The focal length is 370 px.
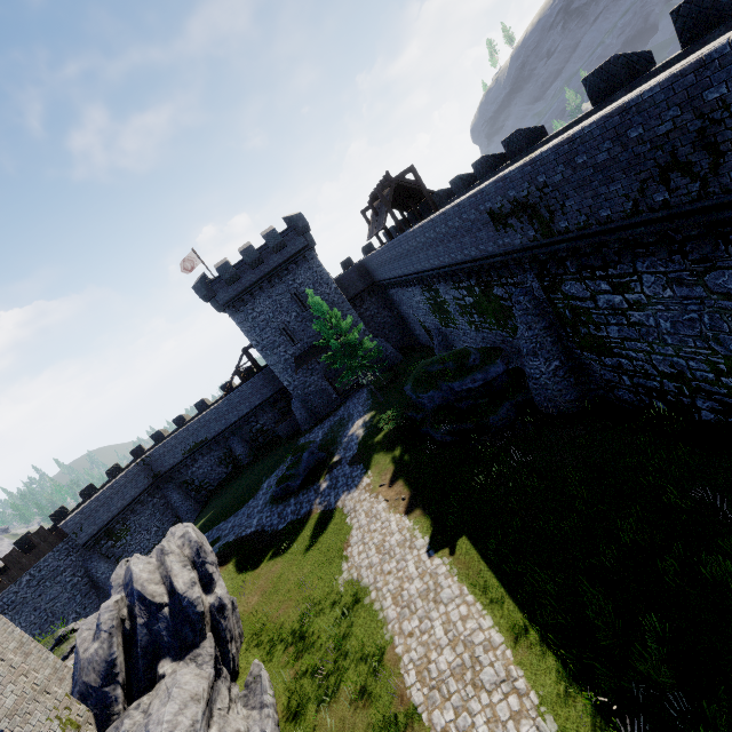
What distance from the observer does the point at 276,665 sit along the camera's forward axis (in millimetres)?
13289

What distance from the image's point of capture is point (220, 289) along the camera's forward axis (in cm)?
3300

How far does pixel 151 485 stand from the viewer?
37.8 m

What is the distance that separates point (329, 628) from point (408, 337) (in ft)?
99.9

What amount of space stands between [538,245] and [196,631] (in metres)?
17.3

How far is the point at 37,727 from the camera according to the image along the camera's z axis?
892 centimetres

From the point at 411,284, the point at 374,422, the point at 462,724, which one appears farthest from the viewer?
the point at 411,284

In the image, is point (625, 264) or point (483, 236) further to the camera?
point (483, 236)

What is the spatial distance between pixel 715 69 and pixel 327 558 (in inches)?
778

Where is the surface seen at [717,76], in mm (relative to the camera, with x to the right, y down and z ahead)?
(5807, -4787, 6043)

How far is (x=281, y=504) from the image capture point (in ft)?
80.7

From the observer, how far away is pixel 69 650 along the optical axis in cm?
1745

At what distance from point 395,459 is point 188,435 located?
26.1m

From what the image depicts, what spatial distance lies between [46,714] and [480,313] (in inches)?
886

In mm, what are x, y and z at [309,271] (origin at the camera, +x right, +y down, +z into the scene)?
(-5361, -8935, 34656)

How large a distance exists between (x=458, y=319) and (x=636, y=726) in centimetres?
2089

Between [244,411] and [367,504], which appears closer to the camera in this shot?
[367,504]

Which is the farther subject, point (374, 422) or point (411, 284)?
point (411, 284)

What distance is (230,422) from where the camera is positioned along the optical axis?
3878cm

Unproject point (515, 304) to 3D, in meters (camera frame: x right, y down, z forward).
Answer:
(6.63, -2.72, 16.27)

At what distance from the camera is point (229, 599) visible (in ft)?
46.7

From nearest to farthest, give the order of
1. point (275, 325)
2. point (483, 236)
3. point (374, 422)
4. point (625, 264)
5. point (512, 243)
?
1. point (625, 264)
2. point (512, 243)
3. point (483, 236)
4. point (374, 422)
5. point (275, 325)

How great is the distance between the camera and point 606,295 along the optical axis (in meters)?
12.0
